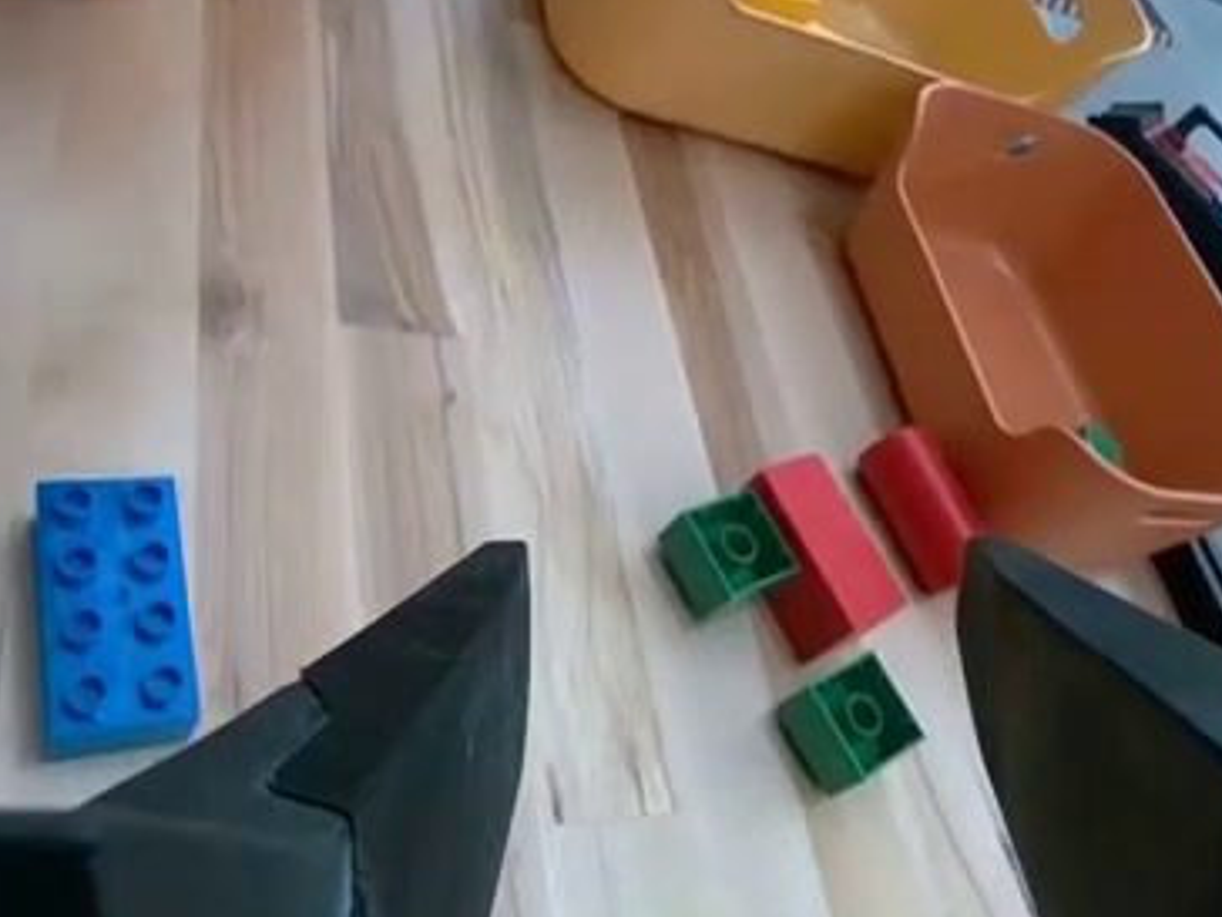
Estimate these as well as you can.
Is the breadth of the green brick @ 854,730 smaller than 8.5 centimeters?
Yes.
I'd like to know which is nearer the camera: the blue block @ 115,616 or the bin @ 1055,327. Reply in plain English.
Weighing the blue block @ 115,616 against the bin @ 1055,327 for camera distance, the nearer is the blue block.
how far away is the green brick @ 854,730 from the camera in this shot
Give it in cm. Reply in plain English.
The green brick @ 854,730 has a depth from the camera of 33.3 centimeters.
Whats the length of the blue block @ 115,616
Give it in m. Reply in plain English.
The length of the blue block @ 115,616 is about 0.065 meters.
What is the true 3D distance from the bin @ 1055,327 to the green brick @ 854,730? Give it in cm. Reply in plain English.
Between the bin @ 1055,327 and the green brick @ 854,730, the distance is 28.5 centimeters.
